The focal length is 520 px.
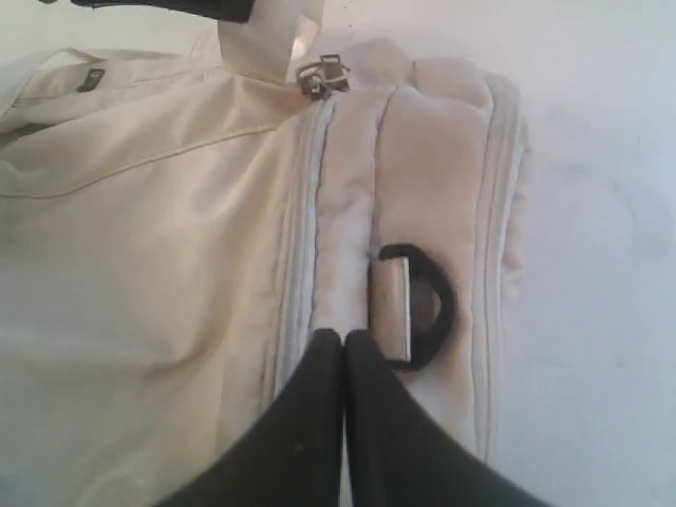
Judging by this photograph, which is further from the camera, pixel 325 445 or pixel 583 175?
pixel 583 175

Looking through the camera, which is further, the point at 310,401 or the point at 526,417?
the point at 526,417

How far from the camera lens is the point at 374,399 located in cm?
8.6

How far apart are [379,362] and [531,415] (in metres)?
0.269

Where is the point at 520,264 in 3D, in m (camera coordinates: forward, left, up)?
(0.362, -0.127, -0.023)

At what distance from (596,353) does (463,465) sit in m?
0.309

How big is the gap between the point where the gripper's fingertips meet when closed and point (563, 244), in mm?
292

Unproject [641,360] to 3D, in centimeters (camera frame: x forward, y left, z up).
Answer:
(33.0, -19.1, -8.1)

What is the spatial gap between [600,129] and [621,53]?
3.02 inches

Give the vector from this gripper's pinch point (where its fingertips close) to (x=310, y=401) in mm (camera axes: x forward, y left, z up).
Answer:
(-35, 6, 6)

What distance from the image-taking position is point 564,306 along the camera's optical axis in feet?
1.143

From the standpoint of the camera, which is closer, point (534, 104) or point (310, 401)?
point (310, 401)

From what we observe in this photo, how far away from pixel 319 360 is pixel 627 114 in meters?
0.392

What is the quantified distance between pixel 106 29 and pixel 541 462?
0.516m

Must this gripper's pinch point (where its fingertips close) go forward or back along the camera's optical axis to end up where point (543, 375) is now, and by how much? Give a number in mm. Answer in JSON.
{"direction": "forward", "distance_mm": 213}

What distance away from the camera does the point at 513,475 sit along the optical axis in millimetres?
313

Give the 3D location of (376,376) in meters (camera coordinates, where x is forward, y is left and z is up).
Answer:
(0.094, -0.007, -0.026)

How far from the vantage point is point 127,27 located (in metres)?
0.502

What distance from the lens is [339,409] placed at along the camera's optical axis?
0.094 metres

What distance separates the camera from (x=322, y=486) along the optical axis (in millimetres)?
64

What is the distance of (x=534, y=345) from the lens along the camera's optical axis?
0.341 m

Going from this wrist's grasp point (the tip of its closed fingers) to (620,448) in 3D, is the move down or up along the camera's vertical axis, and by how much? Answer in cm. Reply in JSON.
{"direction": "down", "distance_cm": 9.5}

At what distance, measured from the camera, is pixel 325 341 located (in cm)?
11.2

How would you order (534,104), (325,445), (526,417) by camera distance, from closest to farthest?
(325,445) < (526,417) < (534,104)

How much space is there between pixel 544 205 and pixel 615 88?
0.391 feet

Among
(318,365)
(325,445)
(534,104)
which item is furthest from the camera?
(534,104)

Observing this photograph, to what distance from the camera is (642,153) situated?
15.17 inches
